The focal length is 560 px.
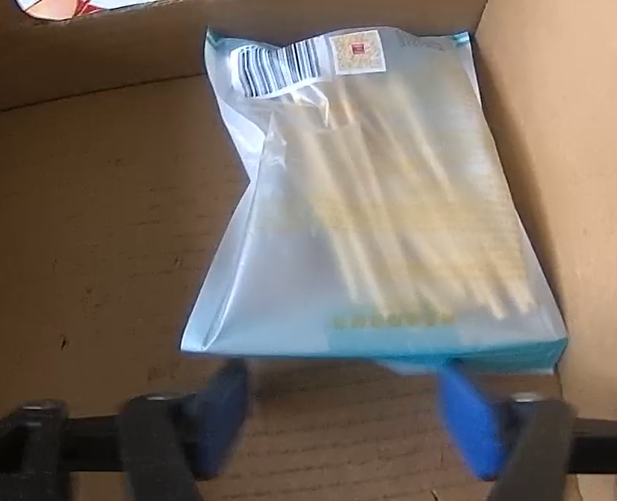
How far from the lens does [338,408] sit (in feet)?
0.524

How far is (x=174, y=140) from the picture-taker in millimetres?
191

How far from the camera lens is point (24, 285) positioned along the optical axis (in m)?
0.172

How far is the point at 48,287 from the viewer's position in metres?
0.172

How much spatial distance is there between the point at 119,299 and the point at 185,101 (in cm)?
7.6

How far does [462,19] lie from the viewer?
0.190m

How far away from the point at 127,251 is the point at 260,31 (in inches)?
3.47

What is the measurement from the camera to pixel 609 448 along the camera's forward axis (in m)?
0.087

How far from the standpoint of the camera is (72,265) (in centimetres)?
17.4

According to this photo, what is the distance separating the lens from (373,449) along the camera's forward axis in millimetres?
155

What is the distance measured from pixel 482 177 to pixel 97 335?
0.428 feet

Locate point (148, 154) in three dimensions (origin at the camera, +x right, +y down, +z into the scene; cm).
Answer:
(-5.6, -3.3, 18.9)

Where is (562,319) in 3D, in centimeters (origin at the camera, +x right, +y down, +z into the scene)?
(7.8, 2.2, 15.9)

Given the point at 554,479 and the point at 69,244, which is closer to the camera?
the point at 554,479

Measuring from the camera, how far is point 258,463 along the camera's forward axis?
0.154 metres

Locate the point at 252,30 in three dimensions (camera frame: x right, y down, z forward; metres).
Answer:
(-0.021, -0.077, 0.186)

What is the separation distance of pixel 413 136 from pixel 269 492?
11.6cm

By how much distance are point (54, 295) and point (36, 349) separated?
0.74 inches

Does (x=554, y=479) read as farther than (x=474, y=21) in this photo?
No

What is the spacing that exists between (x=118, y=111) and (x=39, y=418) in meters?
0.136
